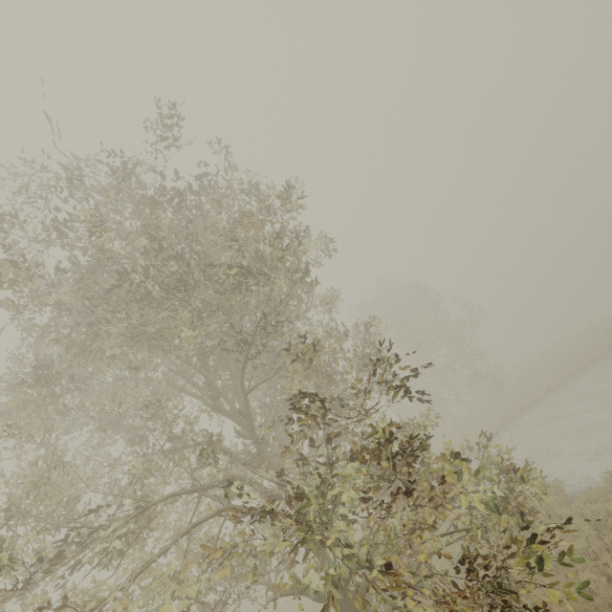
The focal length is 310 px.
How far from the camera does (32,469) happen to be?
5.21 m

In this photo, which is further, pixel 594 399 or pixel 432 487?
pixel 594 399

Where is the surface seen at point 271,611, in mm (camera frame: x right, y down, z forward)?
(-2180, 19080, 19109)

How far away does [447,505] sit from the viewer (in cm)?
380

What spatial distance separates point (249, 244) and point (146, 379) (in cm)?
553

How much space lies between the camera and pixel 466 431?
95.5 ft

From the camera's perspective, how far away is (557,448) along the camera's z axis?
15.9 metres

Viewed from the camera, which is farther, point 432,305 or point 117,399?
point 432,305

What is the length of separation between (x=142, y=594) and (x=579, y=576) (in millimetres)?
9610

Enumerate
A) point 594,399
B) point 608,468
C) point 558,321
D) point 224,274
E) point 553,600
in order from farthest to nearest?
1. point 558,321
2. point 594,399
3. point 608,468
4. point 224,274
5. point 553,600

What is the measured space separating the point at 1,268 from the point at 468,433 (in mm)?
32562

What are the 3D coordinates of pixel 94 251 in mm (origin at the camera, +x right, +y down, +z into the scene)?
(-4196, -1089, 6062)

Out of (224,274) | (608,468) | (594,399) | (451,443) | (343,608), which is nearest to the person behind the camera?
(224,274)

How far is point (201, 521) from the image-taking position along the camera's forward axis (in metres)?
5.73

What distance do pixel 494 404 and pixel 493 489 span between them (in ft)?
103

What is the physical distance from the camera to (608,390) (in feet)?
59.7

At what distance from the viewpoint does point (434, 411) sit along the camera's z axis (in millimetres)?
30797

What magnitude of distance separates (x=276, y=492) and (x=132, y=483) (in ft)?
9.85

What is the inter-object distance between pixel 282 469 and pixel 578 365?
3039cm

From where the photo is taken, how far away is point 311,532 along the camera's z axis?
10.6 feet

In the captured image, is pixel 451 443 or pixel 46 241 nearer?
pixel 46 241

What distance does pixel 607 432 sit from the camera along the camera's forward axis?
14227 millimetres
